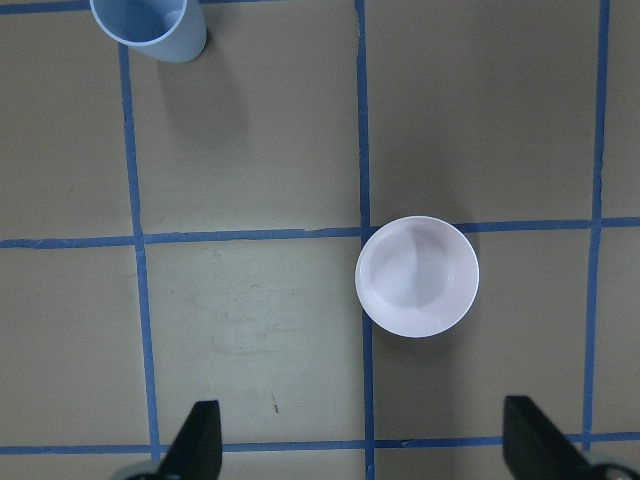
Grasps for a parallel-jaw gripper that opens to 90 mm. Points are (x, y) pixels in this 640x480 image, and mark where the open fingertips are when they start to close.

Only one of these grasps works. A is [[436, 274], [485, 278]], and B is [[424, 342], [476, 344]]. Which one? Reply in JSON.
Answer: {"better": "A", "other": "misses"}

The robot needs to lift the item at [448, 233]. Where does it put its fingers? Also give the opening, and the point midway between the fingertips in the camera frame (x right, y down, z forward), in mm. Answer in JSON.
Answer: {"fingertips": [[427, 281], [476, 314]], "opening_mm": 65, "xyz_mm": [135, 62, 490]}

